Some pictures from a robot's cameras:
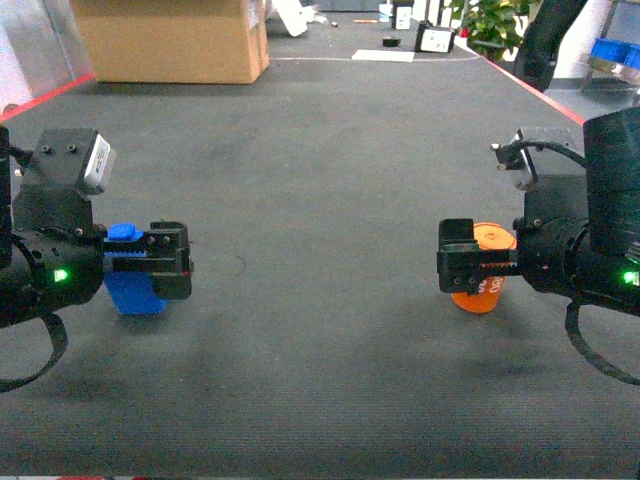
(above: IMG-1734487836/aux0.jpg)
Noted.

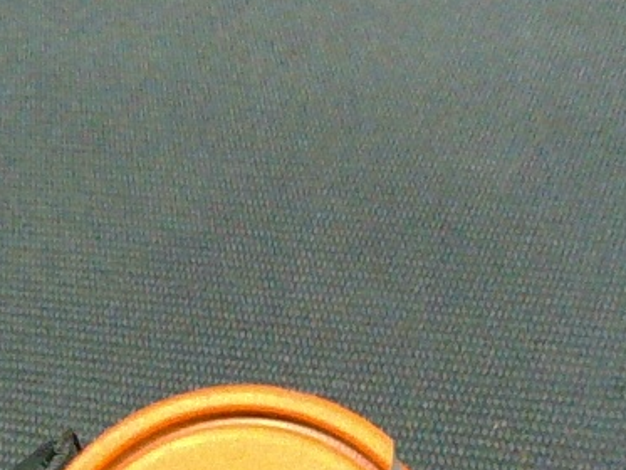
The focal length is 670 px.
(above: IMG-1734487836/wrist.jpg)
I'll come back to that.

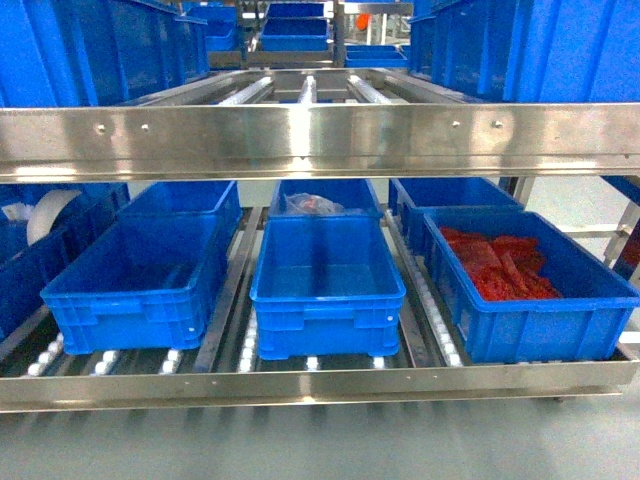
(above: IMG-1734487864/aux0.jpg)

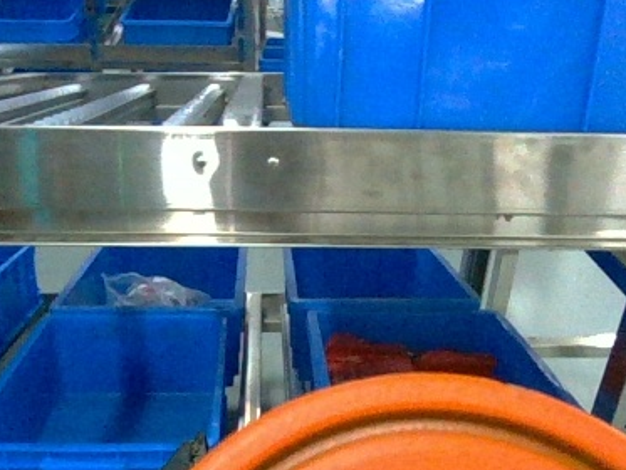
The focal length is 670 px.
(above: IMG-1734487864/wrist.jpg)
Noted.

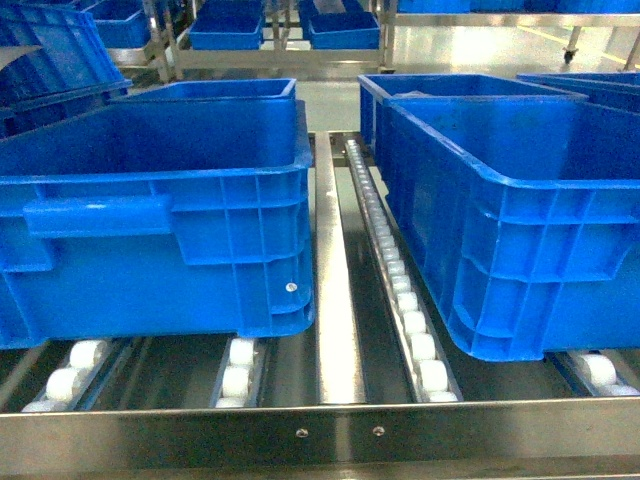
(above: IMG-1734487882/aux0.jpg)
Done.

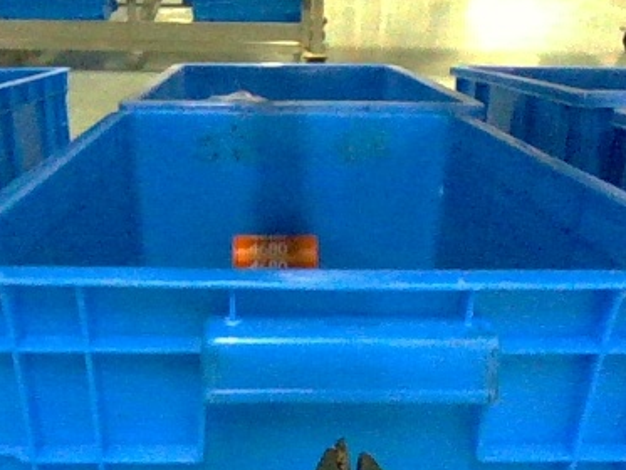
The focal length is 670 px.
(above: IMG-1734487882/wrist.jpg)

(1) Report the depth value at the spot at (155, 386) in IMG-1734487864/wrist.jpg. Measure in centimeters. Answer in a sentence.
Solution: In camera coordinates, the spot at (155, 386) in IMG-1734487864/wrist.jpg has a depth of 119.1 cm.
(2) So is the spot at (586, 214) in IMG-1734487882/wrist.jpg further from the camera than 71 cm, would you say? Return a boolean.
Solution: False
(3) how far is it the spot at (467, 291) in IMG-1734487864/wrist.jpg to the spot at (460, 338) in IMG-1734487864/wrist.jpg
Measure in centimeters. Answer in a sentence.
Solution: The distance of the spot at (467, 291) in IMG-1734487864/wrist.jpg from the spot at (460, 338) in IMG-1734487864/wrist.jpg is about 10.5 cm.
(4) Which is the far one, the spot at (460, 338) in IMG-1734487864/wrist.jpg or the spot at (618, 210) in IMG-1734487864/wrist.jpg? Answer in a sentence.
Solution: In terms of distance to the camera, between the spot at (460, 338) in IMG-1734487864/wrist.jpg and the spot at (618, 210) in IMG-1734487864/wrist.jpg the larger belongs to the spot at (460, 338) in IMG-1734487864/wrist.jpg.
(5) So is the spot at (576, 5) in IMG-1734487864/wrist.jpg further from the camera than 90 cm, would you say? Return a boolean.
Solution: False
